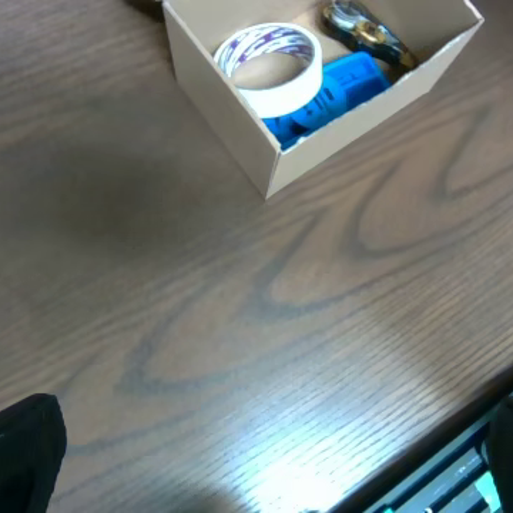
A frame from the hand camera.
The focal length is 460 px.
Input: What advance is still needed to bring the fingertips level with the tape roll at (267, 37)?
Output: Approximately 38 centimetres.
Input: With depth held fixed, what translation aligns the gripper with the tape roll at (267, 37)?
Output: 1 centimetre left and 7 centimetres up.
